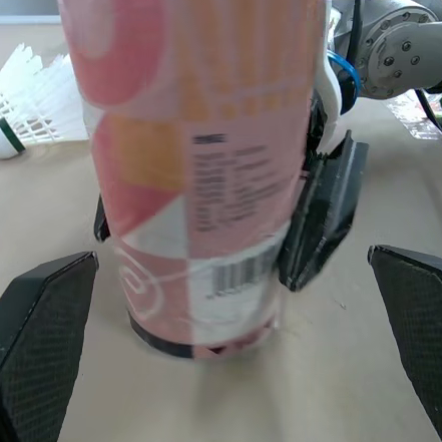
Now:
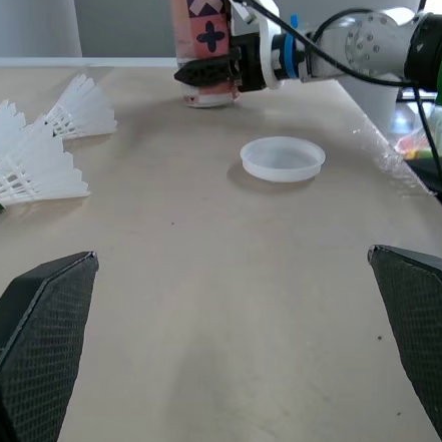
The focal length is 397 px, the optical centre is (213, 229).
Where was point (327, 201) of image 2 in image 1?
hidden
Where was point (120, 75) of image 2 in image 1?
hidden
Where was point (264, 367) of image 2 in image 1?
hidden
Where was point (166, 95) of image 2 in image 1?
hidden
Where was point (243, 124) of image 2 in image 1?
hidden
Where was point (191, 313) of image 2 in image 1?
hidden
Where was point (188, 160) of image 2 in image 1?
hidden
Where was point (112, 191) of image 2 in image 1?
hidden
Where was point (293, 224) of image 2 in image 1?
hidden
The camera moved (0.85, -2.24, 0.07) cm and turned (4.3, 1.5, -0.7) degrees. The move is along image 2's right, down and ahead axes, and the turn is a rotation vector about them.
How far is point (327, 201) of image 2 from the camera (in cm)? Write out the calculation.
In image 1: hidden, so can't triangulate
Depth: about 28.7 cm
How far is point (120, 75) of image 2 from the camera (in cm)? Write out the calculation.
In image 1: hidden, so can't triangulate
Depth: about 64.9 cm
